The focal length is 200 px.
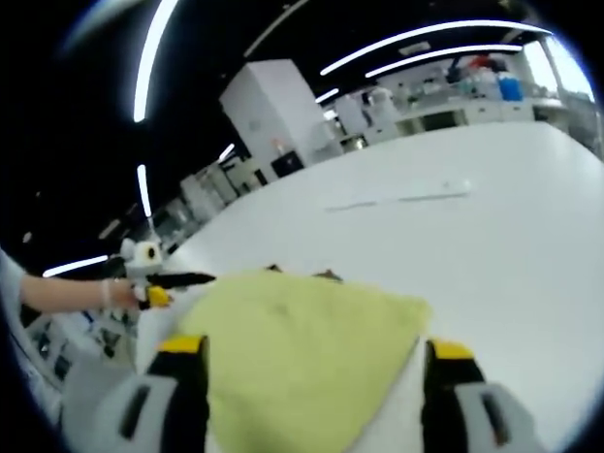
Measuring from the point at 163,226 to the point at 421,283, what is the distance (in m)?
6.450

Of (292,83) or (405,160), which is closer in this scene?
(405,160)

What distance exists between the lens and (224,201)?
20.160 feet

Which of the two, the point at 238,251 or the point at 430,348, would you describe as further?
the point at 238,251

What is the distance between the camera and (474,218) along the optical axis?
18.4cm

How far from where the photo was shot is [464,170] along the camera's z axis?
28.8 centimetres

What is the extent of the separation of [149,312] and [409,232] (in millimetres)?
790

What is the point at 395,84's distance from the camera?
4790 mm

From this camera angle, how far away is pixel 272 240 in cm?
45.8

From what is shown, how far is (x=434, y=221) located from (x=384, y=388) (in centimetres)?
21.0

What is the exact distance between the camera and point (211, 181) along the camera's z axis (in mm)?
5897

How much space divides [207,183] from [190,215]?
1.125 metres

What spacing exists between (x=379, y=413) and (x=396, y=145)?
844mm

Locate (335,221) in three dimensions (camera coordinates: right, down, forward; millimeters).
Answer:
(62, -9, 372)

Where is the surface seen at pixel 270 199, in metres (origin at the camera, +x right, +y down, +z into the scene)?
(-0.143, -0.126, 0.925)

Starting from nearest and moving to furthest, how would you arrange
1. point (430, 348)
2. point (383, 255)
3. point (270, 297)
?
point (430, 348), point (383, 255), point (270, 297)

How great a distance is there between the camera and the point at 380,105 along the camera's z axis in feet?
6.173

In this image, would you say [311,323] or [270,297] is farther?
[270,297]

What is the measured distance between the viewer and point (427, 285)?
0.157 m

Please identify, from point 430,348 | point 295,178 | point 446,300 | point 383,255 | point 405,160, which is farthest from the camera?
point 295,178

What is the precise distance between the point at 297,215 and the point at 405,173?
28.5 cm

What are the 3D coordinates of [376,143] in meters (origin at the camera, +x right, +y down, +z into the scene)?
(0.824, -0.960, 2.057)

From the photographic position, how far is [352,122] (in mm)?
2144
